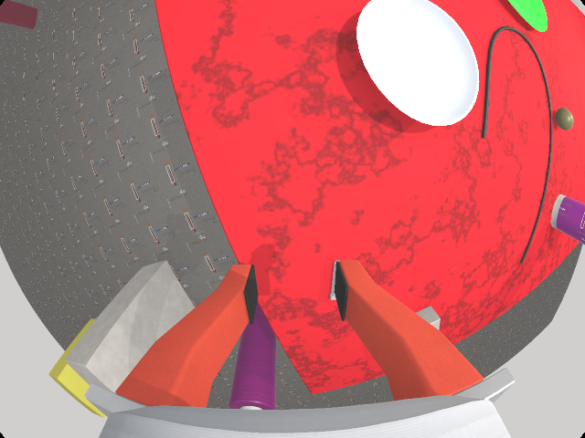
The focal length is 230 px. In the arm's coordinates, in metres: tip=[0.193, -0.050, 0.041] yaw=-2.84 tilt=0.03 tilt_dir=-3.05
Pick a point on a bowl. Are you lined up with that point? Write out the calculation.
Bowl: pixel (419, 59)
Where the gripper would land: (290, 211)
Offset right in the image ≈ 0.129 m
Offset up in the image ≈ 0.150 m
Image right, in the arm's axes = (cos(yaw), sin(yaw)) = (cos(-2.84), sin(-2.84)) = (-0.955, -0.297)
Image up, in the arm's axes = (-sin(yaw), cos(yaw)) = (0.297, -0.955)
Move = offset right × image right + offset up × image up = 0.129 × (-0.955, -0.297) + 0.150 × (0.297, -0.955) = (-0.079, -0.182) m
Goal = tip + move = (0.193, -0.050) + (-0.079, -0.182) = (0.114, -0.232) m
Length of the move = √((-0.079)² + (-0.182)²) = 0.198 m
Lined up (within 0.02 m)? 0.198 ≥ 0.02, so no
